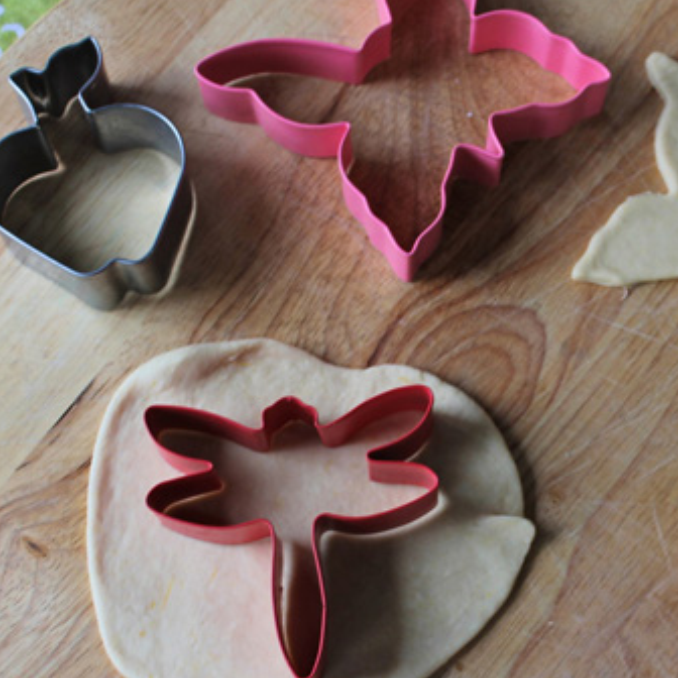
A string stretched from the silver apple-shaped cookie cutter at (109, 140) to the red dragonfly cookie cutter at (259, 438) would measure 12.2 centimeters.
